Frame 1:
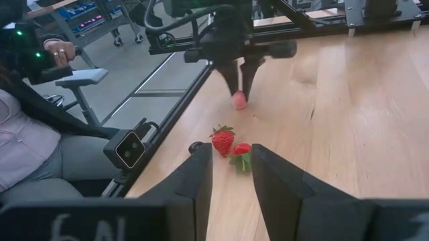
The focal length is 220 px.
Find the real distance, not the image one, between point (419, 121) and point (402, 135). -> 3.2cm
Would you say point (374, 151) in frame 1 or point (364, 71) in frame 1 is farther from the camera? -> Point (364, 71) in frame 1
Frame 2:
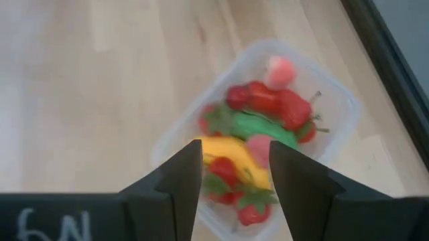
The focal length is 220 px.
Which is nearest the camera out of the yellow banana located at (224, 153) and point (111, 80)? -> The yellow banana located at (224, 153)
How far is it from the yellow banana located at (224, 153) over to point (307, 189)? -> 13.3cm
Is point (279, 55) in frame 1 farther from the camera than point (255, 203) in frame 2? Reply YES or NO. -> YES
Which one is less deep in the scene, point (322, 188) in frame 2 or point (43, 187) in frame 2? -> Point (322, 188) in frame 2
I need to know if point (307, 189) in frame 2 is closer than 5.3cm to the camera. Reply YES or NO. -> NO
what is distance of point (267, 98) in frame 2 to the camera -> 21.9cm
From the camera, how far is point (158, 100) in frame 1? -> 243.5cm
